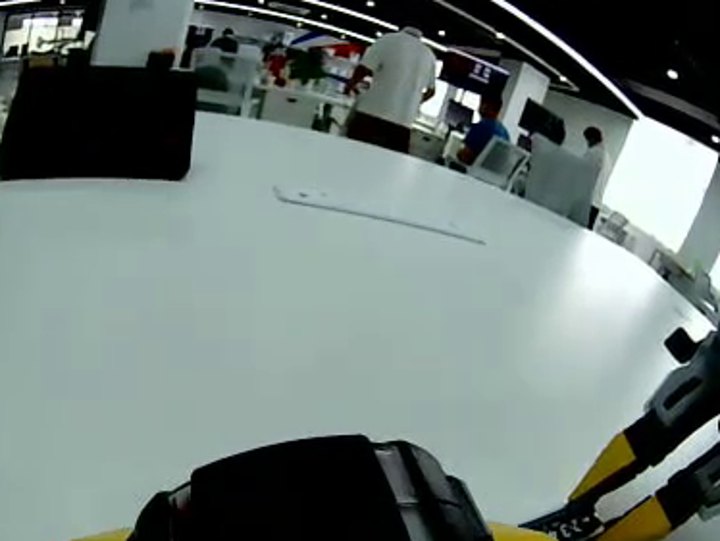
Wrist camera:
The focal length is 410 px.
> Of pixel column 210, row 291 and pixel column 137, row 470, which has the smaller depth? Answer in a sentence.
Pixel column 137, row 470 is in front.
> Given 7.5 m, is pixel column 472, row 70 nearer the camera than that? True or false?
true
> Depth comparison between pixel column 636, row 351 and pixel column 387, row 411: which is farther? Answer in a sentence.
Pixel column 636, row 351 is the more distant one.
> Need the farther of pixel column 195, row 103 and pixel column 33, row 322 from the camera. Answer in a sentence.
It would be pixel column 195, row 103.
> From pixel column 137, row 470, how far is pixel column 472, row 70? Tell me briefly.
Roughly 5.755 m in a straight line.
